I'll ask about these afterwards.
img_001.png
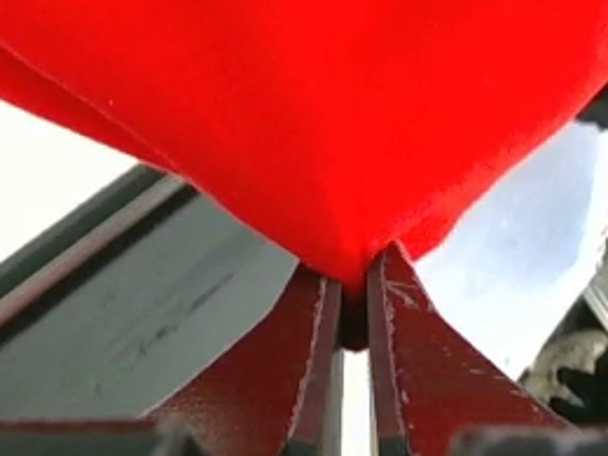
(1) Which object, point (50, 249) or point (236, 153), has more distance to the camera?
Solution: point (50, 249)
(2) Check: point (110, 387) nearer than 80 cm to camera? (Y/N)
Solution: Y
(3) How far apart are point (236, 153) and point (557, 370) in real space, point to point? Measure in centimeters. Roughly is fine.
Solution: 359
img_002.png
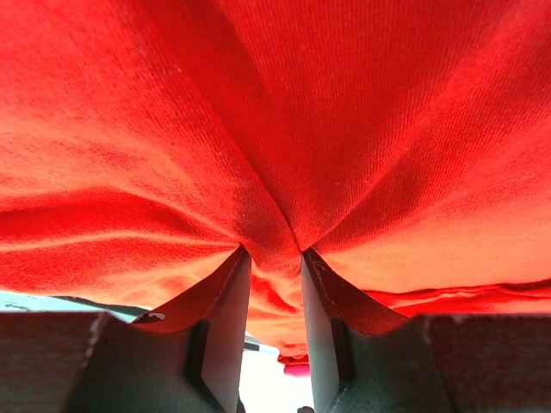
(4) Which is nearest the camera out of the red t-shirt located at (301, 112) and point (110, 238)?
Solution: red t-shirt located at (301, 112)
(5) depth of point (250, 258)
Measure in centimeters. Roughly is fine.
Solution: 14
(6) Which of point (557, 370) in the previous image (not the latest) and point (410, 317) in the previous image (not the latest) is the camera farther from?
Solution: point (557, 370) in the previous image (not the latest)
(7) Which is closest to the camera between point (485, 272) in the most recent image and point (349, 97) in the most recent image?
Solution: point (349, 97) in the most recent image
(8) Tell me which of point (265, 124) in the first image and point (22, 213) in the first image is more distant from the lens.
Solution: point (22, 213) in the first image
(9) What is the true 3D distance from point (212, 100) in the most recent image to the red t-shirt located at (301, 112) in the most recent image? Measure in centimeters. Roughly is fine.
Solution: 2
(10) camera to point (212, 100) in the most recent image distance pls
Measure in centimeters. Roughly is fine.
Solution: 8
